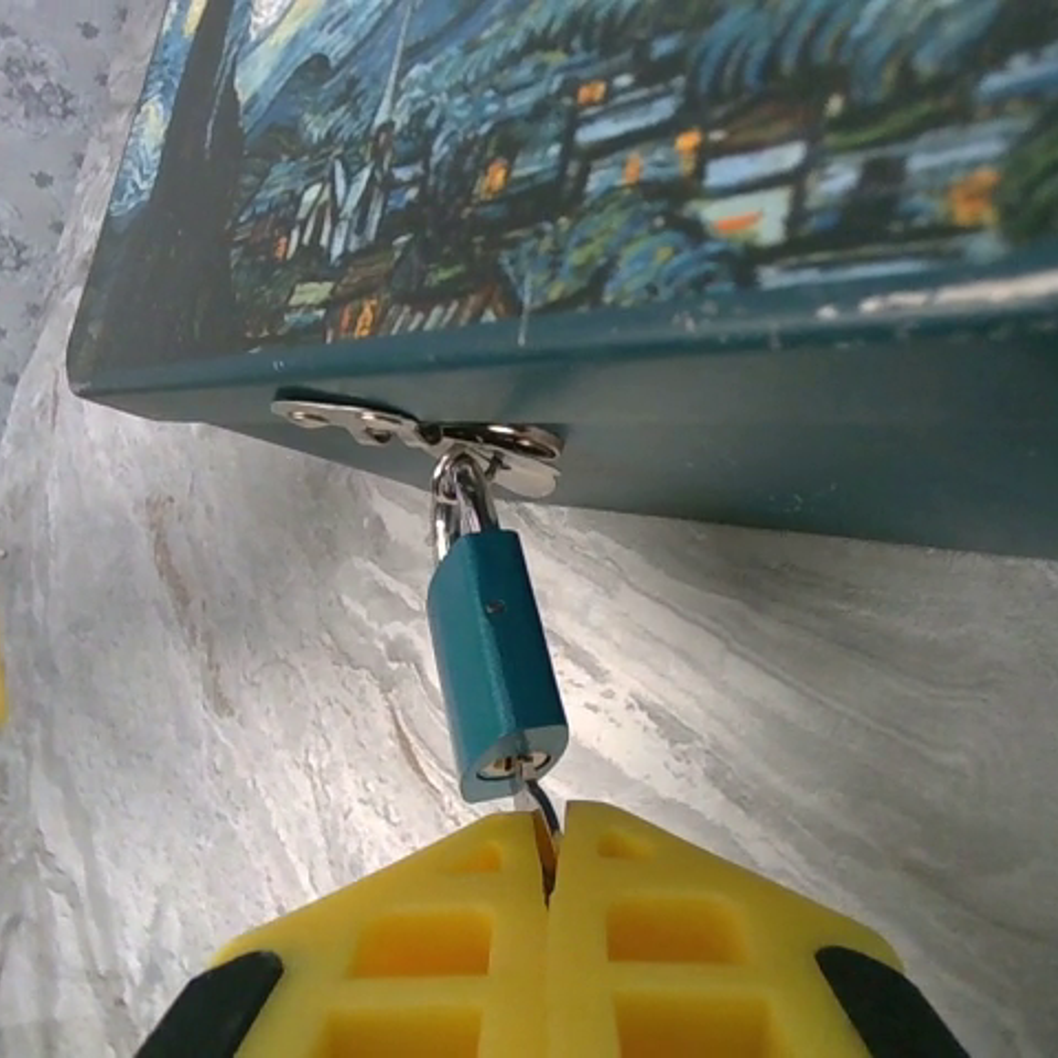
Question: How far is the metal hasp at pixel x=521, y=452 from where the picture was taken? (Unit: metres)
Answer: 0.102 metres.

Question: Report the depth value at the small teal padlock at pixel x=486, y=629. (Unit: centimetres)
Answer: 9.3 centimetres.

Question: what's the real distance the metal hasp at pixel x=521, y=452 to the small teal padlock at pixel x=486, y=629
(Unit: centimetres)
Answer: 2.2 centimetres.

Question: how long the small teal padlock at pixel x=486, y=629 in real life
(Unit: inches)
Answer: 1.6 inches.

